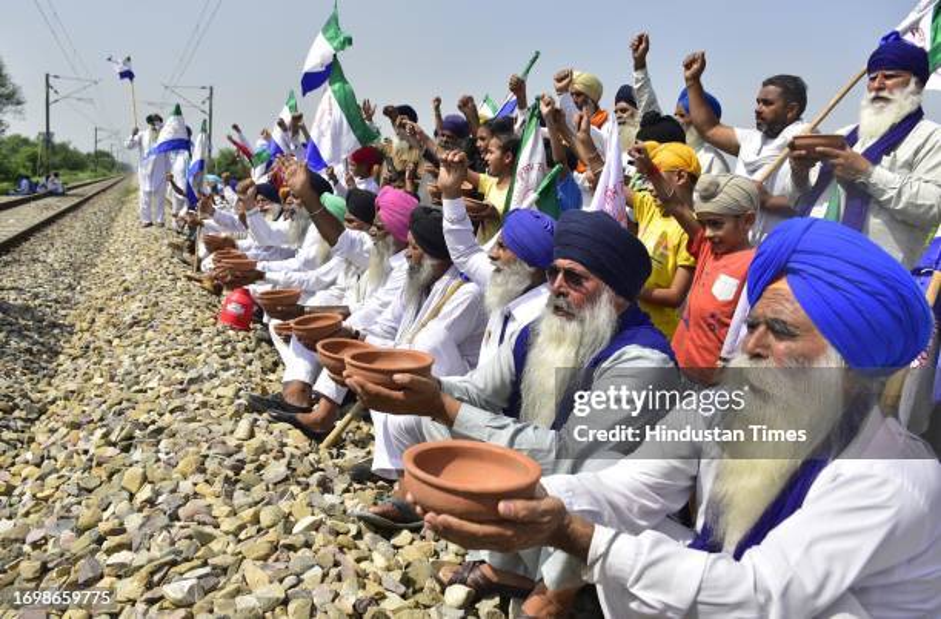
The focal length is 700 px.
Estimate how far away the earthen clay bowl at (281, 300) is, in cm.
464.1
